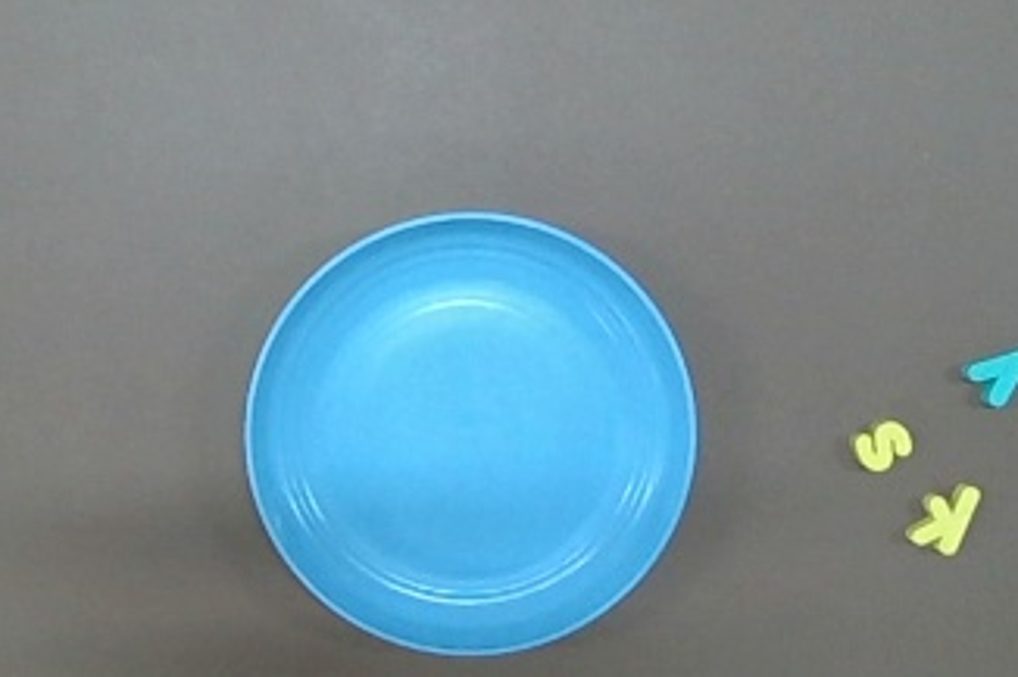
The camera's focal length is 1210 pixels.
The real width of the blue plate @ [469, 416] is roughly 196 millimetres.
